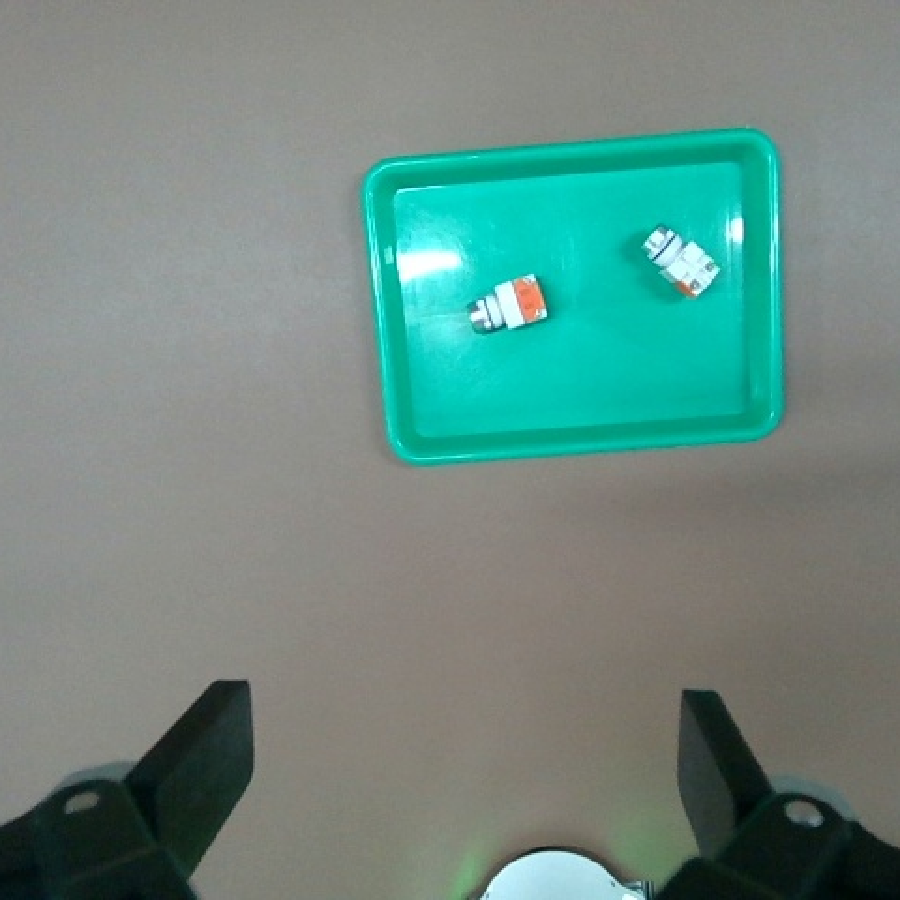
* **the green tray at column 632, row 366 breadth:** 331mm
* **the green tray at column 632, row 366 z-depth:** 631mm
